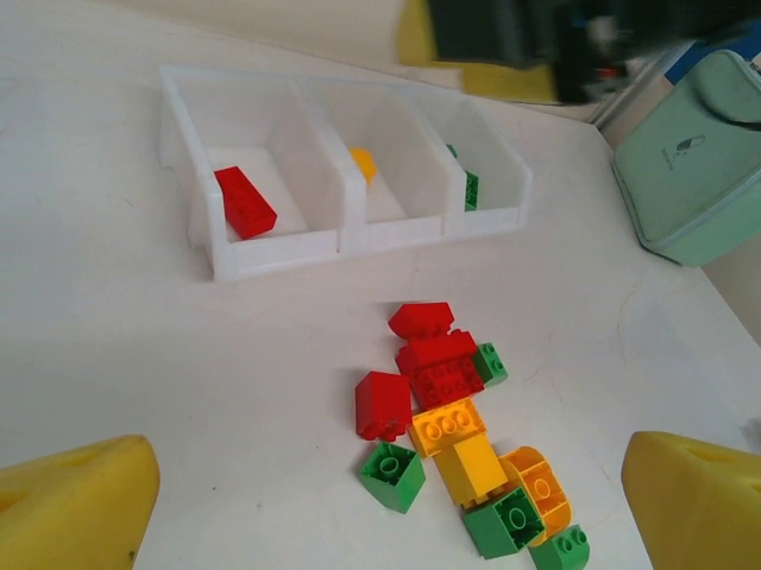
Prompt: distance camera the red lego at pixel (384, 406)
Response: Approx. 12.9 inches

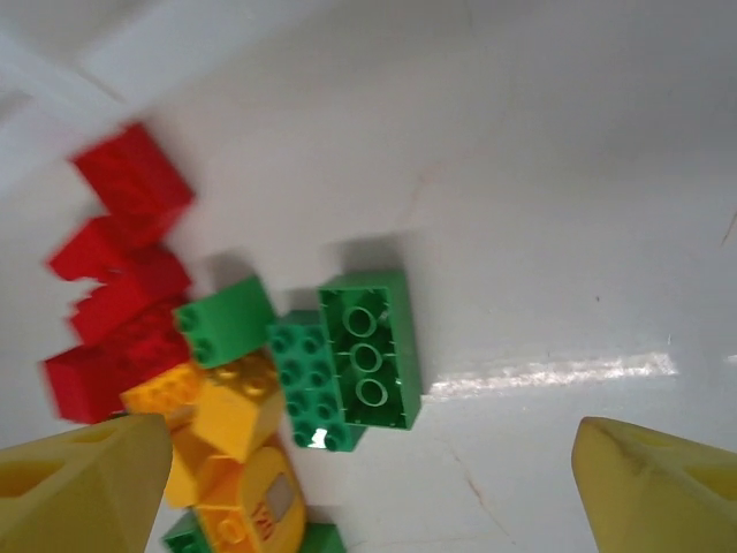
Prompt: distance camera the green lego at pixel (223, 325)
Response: Approx. 8.2 inches

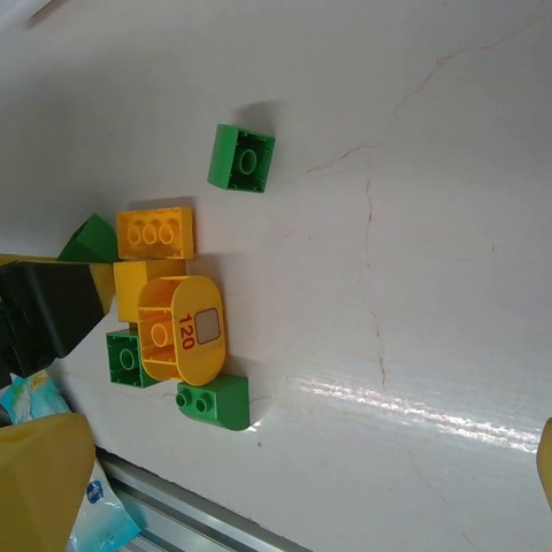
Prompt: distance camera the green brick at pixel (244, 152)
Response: Approx. 9.3 inches

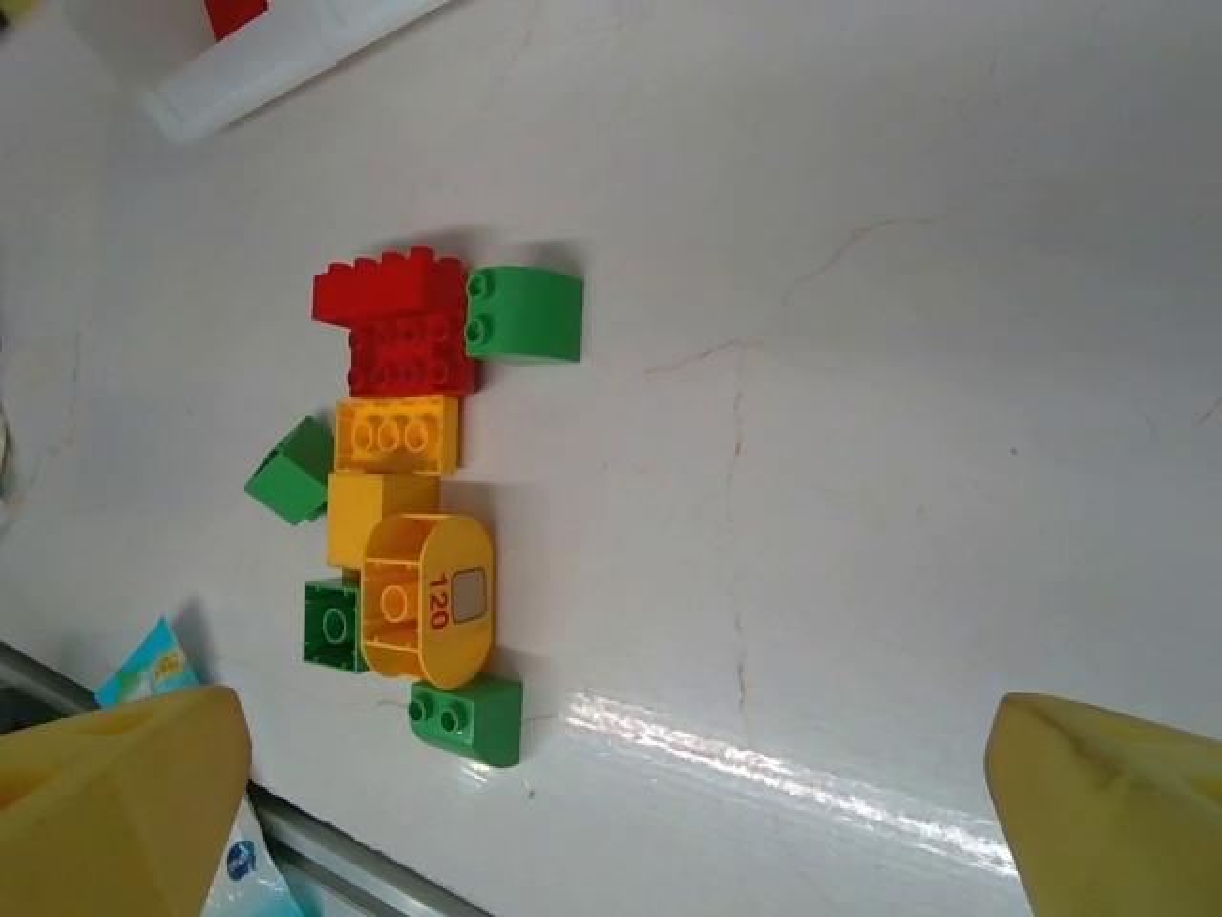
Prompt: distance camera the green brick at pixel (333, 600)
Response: Approx. 11.4 inches

